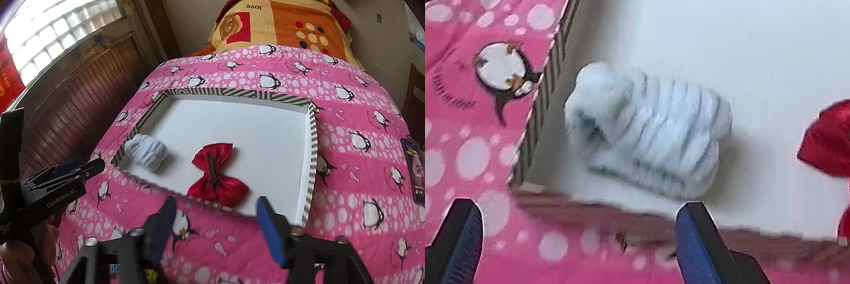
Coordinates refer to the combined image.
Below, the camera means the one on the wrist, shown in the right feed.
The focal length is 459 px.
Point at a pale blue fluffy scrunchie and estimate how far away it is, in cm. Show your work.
Position in the image: (650, 131)
Opposite edges: (565, 103), (720, 154)
Size in pixels = √((720 - 565)² + (154 - 103)²) = 163 px
True size ≈ 7.9 cm
Distance from the camera = focal length · true size / size in pixels = 459 · 7.9 / 163 = 22.2 cm
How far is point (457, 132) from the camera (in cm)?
25.4
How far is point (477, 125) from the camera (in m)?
0.26
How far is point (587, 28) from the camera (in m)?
0.29
